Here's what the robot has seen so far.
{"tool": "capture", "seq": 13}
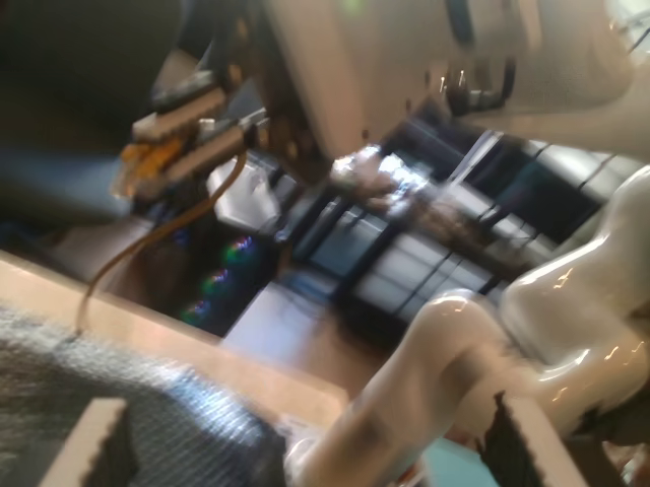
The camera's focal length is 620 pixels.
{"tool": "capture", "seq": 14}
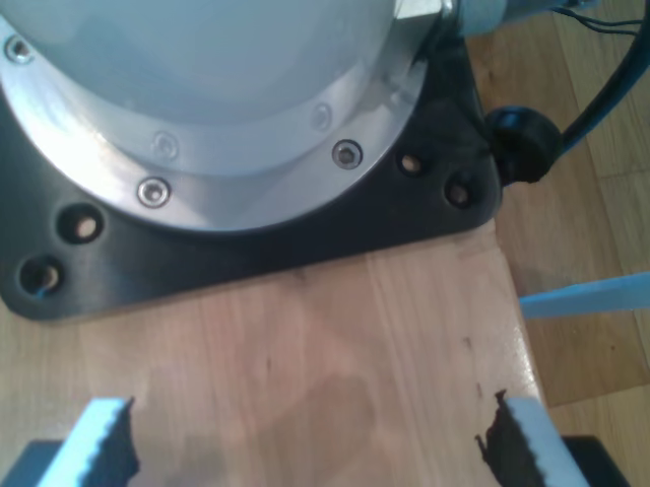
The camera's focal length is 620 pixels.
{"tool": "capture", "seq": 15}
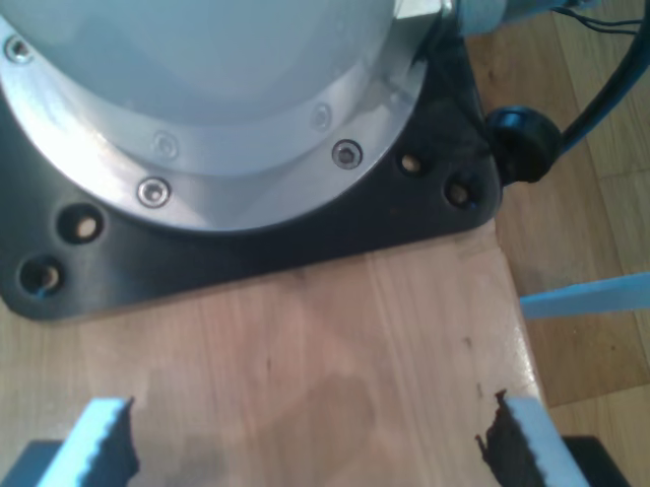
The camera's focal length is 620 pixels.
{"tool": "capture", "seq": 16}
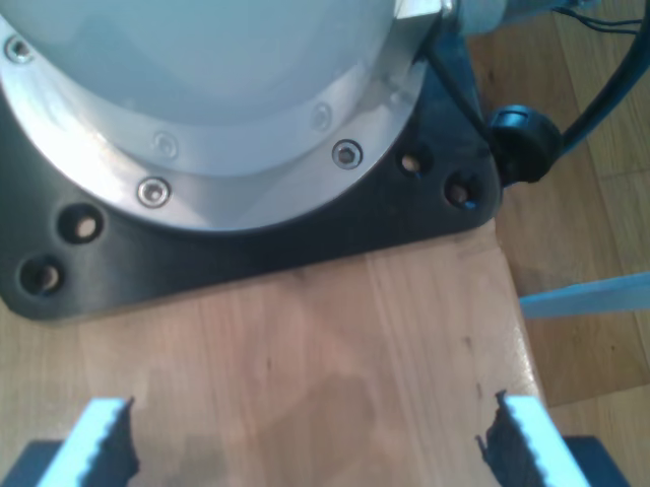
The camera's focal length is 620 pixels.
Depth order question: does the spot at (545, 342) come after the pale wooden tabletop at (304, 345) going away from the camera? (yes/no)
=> yes
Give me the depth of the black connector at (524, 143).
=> 0.19 metres
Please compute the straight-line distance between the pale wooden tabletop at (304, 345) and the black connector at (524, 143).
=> 0.09 metres
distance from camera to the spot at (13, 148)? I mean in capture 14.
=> 0.18 metres
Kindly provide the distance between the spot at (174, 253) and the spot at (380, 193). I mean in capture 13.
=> 0.74 metres
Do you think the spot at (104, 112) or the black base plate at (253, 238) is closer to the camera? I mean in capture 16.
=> the spot at (104, 112)
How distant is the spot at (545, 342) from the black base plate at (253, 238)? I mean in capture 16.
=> 0.90 metres
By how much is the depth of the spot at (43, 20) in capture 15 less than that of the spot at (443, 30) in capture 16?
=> 0.06 metres
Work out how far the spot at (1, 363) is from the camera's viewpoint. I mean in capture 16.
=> 0.17 metres
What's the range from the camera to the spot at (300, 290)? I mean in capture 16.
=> 0.18 metres
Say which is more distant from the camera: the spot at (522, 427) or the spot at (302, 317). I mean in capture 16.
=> the spot at (302, 317)
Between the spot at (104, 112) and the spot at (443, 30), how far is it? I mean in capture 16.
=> 0.08 metres
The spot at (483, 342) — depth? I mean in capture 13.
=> 0.62 metres
